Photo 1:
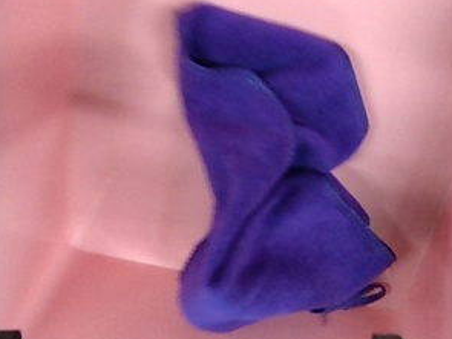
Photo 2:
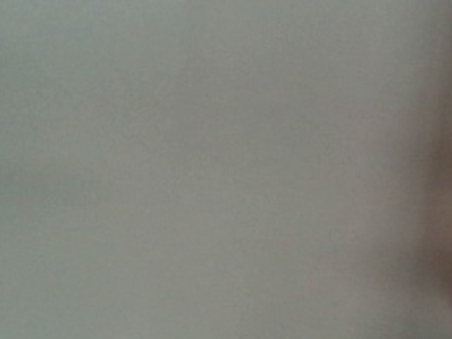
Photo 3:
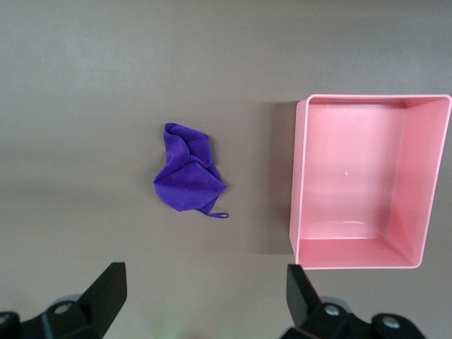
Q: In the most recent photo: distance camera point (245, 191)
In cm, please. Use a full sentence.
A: As far as I can tell, point (245, 191) is 58.3 cm from the camera.
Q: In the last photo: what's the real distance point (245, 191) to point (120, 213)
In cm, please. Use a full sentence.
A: The straight-line distance between point (245, 191) and point (120, 213) is 27.5 cm.
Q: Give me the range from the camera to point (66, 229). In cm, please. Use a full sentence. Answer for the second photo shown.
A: The distance between the camera and point (66, 229) comes out to 56.3 cm.
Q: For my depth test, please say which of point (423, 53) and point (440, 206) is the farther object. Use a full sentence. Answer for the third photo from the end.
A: Of point (423, 53) and point (440, 206), the one farther from the camera is point (440, 206).
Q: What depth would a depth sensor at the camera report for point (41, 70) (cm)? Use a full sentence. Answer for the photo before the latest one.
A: The estimated depth of point (41, 70) from the camera is 52.4 cm.
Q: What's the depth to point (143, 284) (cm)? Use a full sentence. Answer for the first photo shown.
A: Point (143, 284) appears at a camera distance of 37.6 cm.
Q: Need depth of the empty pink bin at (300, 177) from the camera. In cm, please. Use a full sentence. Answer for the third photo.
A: The photo places the empty pink bin at (300, 177) at a depth of 48.2 cm.
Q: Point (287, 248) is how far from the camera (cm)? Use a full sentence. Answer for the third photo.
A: Along the camera's viewing axis, point (287, 248) is 61.4 cm out.
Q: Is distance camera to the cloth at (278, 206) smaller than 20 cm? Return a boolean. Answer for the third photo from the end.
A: false
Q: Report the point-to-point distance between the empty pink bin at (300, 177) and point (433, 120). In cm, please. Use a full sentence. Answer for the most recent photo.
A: In the real scene, the empty pink bin at (300, 177) and point (433, 120) are separated by 25.2 cm, point to point.
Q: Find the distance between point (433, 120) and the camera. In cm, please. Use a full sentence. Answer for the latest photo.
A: The range from the camera to point (433, 120) is 47.2 cm.
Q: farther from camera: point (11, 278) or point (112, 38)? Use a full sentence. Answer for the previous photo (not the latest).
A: In terms of distance to the camera, between point (11, 278) and point (112, 38) the larger belongs to point (11, 278).
